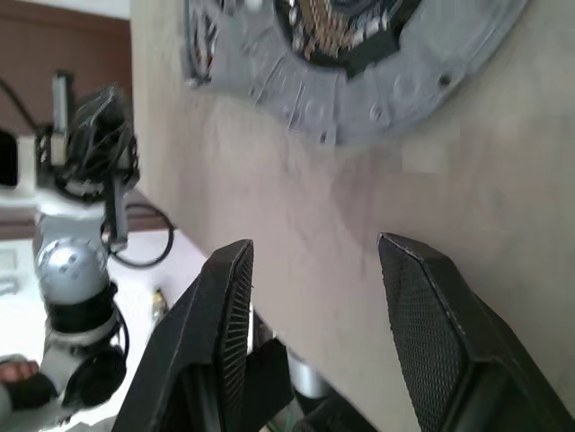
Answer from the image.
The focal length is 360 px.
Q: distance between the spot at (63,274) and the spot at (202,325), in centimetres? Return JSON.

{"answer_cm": 29.2}

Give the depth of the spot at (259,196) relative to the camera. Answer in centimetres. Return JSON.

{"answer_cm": 18.2}

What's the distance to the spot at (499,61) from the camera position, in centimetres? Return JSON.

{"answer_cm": 7.3}

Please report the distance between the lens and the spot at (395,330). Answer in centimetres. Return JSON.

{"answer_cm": 9.5}

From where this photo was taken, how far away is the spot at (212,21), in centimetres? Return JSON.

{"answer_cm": 17.3}

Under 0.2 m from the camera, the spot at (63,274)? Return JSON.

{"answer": false}

